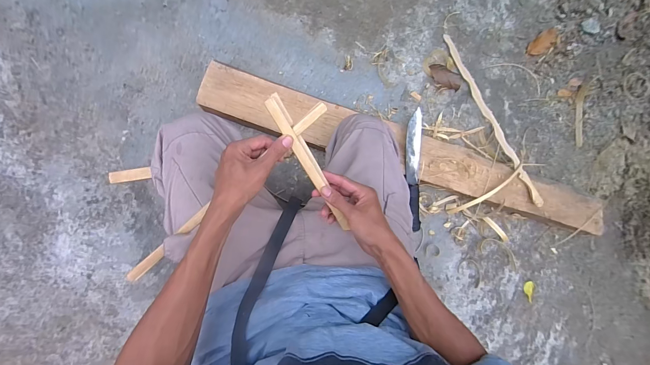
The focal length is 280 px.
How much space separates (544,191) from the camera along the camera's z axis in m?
0.765

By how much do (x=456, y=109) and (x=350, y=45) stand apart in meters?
0.347

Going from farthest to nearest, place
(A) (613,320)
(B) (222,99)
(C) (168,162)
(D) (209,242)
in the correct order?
(A) (613,320) > (B) (222,99) > (C) (168,162) > (D) (209,242)

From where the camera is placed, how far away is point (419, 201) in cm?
77.7

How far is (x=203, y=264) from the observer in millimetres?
348

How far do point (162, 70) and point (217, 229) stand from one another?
1.855ft

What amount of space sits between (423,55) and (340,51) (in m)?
0.238

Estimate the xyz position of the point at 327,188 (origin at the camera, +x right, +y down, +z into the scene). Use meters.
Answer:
(0.004, 0.010, 0.448)

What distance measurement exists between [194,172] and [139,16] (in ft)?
1.734

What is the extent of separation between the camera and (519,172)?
0.755m

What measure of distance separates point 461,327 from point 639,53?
1.110 meters

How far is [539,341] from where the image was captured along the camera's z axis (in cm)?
80.8

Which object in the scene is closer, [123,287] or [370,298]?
[370,298]

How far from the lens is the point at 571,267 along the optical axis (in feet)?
2.704

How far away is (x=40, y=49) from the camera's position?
68.0 centimetres

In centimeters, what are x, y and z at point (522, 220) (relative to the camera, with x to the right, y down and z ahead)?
(56.1, 10.7, 80.5)

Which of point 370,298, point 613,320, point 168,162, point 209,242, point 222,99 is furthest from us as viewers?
point 613,320

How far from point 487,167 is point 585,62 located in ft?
1.608

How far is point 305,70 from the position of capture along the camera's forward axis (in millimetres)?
762

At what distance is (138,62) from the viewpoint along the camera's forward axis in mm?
707

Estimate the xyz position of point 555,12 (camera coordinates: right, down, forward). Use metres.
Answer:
(0.690, -0.509, 0.850)

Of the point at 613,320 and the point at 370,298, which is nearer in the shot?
the point at 370,298

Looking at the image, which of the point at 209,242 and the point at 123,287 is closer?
the point at 209,242
